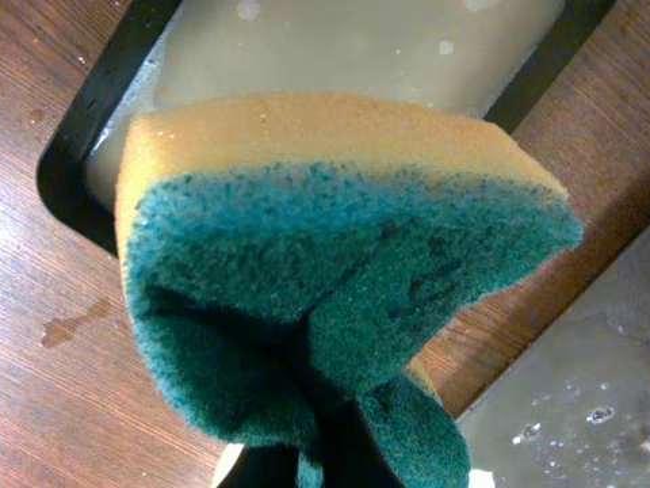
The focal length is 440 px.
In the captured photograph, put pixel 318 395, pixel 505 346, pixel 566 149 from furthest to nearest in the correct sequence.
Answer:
pixel 505 346, pixel 566 149, pixel 318 395

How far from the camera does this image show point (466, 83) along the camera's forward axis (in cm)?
25.4

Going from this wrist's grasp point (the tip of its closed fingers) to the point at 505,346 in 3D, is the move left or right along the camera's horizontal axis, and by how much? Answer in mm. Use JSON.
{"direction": "right", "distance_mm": 125}

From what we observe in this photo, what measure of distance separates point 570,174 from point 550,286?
0.07 m

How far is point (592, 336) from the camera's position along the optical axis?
299 millimetres

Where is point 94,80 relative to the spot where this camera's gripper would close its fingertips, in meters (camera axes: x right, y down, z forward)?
(-0.109, -0.113, 0.115)

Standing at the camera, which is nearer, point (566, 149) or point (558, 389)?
point (566, 149)

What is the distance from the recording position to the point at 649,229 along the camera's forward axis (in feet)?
0.93

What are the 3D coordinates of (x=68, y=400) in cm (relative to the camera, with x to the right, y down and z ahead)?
(-17.4, 10.6, 29.2)

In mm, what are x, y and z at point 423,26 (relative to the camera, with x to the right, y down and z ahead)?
(55, -121, 246)

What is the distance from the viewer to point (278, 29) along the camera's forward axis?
24.2 centimetres

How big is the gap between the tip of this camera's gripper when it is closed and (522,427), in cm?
27.7

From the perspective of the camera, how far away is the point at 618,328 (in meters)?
0.30

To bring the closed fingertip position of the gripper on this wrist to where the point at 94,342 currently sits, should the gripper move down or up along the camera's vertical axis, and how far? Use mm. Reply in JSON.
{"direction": "down", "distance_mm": 30}

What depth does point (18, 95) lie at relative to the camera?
0.24 metres

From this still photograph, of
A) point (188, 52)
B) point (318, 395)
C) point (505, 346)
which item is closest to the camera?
point (318, 395)

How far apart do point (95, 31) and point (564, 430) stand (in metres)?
0.40

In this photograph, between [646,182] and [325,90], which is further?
[646,182]

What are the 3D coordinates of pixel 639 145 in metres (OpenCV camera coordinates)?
(0.194, -0.061, 0.273)

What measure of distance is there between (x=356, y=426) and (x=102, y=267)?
0.810ft

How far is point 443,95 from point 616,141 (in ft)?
0.38

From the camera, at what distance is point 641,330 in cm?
29.9

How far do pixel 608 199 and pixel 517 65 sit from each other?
105mm

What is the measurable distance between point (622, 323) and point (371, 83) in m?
0.23

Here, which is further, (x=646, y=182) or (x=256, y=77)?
(x=646, y=182)

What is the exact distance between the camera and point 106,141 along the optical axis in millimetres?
247

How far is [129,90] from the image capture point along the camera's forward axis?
24.1cm
